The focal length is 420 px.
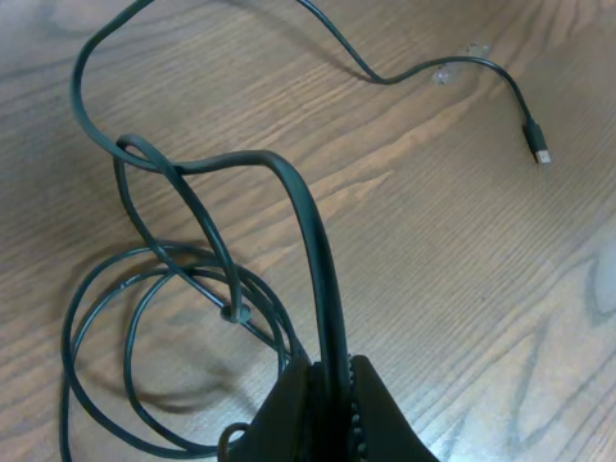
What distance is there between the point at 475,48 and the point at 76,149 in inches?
14.61

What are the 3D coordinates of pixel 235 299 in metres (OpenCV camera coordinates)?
(-0.049, 0.046, 0.285)

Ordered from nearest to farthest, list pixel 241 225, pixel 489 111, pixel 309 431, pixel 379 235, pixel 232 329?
pixel 309 431 → pixel 232 329 → pixel 241 225 → pixel 379 235 → pixel 489 111

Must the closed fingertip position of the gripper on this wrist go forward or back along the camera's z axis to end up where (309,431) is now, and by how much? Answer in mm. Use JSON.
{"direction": "back", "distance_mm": 18}

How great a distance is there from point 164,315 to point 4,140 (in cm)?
16.3

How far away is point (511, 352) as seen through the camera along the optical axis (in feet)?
1.09

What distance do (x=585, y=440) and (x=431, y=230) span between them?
212 millimetres

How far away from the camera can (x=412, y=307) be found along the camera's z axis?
1.064 feet

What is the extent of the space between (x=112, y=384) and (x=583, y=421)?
36.1 cm

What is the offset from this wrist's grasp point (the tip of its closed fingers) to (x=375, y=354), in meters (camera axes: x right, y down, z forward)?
(0.046, 0.059, 0.213)

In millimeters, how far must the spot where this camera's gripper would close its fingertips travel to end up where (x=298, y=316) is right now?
211

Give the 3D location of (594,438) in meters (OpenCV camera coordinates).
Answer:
(0.236, 0.171, 0.327)

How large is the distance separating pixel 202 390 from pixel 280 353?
5.6cm

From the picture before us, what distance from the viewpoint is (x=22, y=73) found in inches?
12.14

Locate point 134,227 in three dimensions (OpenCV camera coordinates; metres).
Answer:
(-0.121, -0.002, 0.296)

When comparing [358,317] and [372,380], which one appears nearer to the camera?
[372,380]

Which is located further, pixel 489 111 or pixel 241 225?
pixel 489 111

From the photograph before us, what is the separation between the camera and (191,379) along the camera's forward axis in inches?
10.99

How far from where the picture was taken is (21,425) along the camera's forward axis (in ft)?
0.83

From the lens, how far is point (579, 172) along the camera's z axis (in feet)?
1.30

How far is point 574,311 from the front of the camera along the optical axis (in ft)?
1.16

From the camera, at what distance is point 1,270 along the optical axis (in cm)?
27.3

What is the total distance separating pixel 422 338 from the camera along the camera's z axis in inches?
12.57

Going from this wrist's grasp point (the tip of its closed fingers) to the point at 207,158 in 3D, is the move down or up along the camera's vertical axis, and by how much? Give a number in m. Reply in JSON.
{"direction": "up", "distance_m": 0.089}

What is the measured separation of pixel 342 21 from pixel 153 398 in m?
0.35

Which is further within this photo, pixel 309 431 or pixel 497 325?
pixel 497 325

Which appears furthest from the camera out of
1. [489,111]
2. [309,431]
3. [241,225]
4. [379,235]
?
[489,111]
